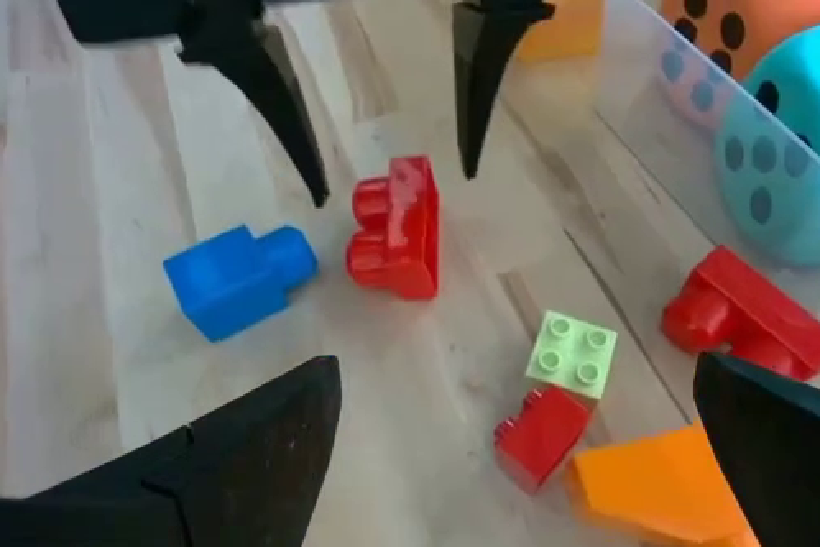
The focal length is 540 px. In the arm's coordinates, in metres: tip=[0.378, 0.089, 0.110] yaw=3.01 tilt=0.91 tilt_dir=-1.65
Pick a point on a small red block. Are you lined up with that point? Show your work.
Small red block: at (536, 436)
Going straight down, the gripper lands at: (527, 481)
Gap right in the image ≈ 0.003 m
Gap up in the image ≈ 0.015 m
Image right, in the arm's axes = (cos(yaw), sin(yaw)) = (cos(3.01), sin(3.01)) = (-0.991, 0.131)
Image up, in the arm's axes = (-sin(yaw), cos(yaw)) = (-0.131, -0.991)
Move = gap right * image right + gap up * image up = 0.003 * (-0.991, 0.131) + 0.015 * (-0.131, -0.991) = (-0.005, -0.014) m
New position = tip + move = (0.378, 0.089) + (-0.005, -0.014) = (0.373, 0.075) m
Distance to move = sqrt((-0.005)^2 + (-0.014)^2) = 0.015 m
Lined up (within 0.02 m)? 0.015 < 0.02, so yes
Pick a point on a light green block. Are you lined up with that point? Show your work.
Light green block: at (572, 353)
Going straight down, the gripper lands at: (527, 481)
Gap right in the image ≈ 0.020 m
Gap up in the image ≈ 0.052 m
Image right, in the arm's axes = (cos(yaw), sin(yaw)) = (cos(3.01), sin(3.01)) = (-0.991, 0.131)
Image up, in the arm's axes = (-sin(yaw), cos(yaw)) = (-0.131, -0.991)
Move = gap right * image right + gap up * image up = 0.020 * (-0.991, 0.131) + 0.052 * (-0.131, -0.991) = (-0.027, -0.049) m
New position = tip + move = (0.378, 0.089) + (-0.027, -0.049) = (0.351, 0.040) m
Distance to move = sqrt((-0.027)^2 + (-0.049)^2) = 0.056 m
Lined up (within 0.02 m)? 0.056 >= 0.02, so no
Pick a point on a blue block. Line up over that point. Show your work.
Blue block: at (237, 271)
Going straight down, the gripper lands at: (527, 481)
Gap right in the image ≈ -0.120 m
Gap up in the image ≈ 0.083 m
Image right, in the arm's axes = (cos(yaw), sin(yaw)) = (cos(3.01), sin(3.01)) = (-0.991, 0.131)
Image up, in the arm's axes = (-sin(yaw), cos(yaw)) = (-0.131, -0.991)
Move = gap right * image right + gap up * image up = -0.120 * (-0.991, 0.131) + 0.083 * (-0.131, -0.991) = (0.108, -0.098) m
New position = tip + move = (0.378, 0.089) + (0.108, -0.098) = (0.486, -0.009) m
Distance to move = sqrt(0.108^2 + (-0.098)^2) = 0.146 m
Lined up before moving (within 0.02 m)? 0.146 >= 0.02, so no
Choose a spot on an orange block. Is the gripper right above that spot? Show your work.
Orange block: at (566, 35)
Going straight down, the gripper lands at: (527, 481)
Gap right in the image ≈ 0.035 m
Gap up in the image ≈ 0.271 m
Image right, in the arm's axes = (cos(yaw), sin(yaw)) = (cos(3.01), sin(3.01)) = (-0.991, 0.131)
Image up, in the arm's axes = (-sin(yaw), cos(yaw)) = (-0.131, -0.991)
Move = gap right * image right + gap up * image up = 0.035 * (-0.991, 0.131) + 0.271 * (-0.131, -0.991) = (-0.070, -0.264) m
New position = tip + move = (0.378, 0.089) + (-0.070, -0.264) = (0.308, -0.175) m
Distance to move = sqrt((-0.070)^2 + (-0.264)^2) = 0.273 m
Lined up (within 0.02 m)? 0.273 >= 0.02, so no
